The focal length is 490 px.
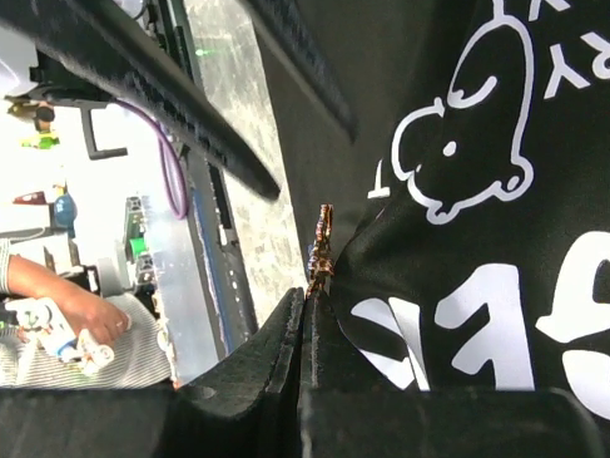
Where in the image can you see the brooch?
(318, 249)

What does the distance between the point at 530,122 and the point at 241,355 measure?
0.095 meters

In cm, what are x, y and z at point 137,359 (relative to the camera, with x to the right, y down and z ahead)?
(-34.7, 27.0, 102.5)

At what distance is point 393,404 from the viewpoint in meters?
0.032

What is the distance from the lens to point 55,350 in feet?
3.155

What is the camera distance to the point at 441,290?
0.498 ft

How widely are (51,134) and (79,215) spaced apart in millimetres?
512

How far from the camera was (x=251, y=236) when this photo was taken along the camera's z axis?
0.397 meters

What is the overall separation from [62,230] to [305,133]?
249.9cm

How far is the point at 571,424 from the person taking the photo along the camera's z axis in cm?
3.1

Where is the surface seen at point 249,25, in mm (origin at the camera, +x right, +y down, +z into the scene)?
(-37, -137, 337)

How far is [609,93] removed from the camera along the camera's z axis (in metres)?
0.114

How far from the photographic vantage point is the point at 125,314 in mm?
1068

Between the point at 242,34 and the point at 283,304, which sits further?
the point at 242,34

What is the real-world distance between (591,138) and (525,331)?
5.4 cm

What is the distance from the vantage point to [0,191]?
2454 mm

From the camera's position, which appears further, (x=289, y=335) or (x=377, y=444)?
(x=289, y=335)

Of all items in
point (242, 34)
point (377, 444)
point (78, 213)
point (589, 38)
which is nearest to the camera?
point (377, 444)
